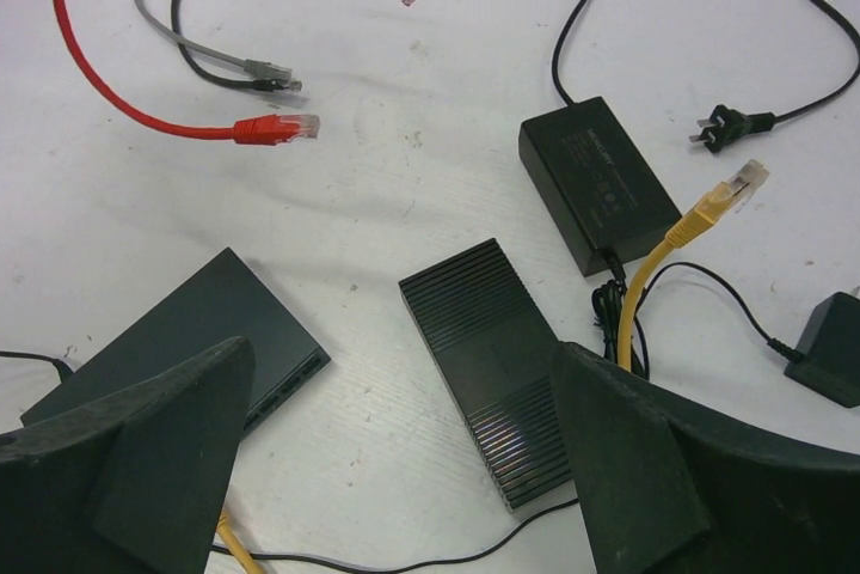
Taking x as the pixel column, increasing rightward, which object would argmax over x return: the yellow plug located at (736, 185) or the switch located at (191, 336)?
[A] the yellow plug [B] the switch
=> A
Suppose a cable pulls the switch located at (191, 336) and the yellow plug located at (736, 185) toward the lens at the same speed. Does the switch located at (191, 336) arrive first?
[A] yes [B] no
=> B
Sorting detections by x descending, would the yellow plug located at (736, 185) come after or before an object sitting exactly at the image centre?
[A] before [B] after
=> A
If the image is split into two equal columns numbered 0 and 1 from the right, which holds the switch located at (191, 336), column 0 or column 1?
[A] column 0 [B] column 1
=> B
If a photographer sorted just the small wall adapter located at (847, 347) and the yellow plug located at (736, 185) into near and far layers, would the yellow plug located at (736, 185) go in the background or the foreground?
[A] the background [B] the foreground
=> B
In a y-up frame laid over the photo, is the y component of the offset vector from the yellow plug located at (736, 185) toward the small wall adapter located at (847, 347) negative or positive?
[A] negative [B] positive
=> A
